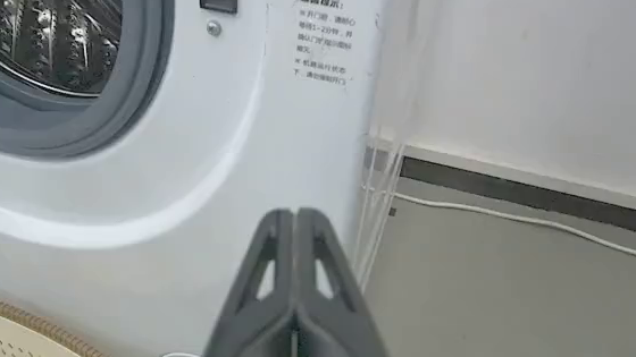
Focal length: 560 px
Q1. ok so the spot at x=454, y=45 and the spot at x=208, y=0, which one is further away from the camera in this shot
A1. The spot at x=454, y=45

Q2. In terms of distance from the camera, by what margin does the spot at x=411, y=346 exceed the spot at x=127, y=136?
A2. 0.312 metres

Q3. Give me the range from the camera to the spot at x=289, y=194.
A3. 0.356 metres

Q4. Please tell me the depth of the spot at x=194, y=26 as seen from the camera.
A4. 0.332 metres

Q5. Give me the depth of the spot at x=552, y=7.
A5. 0.759 metres

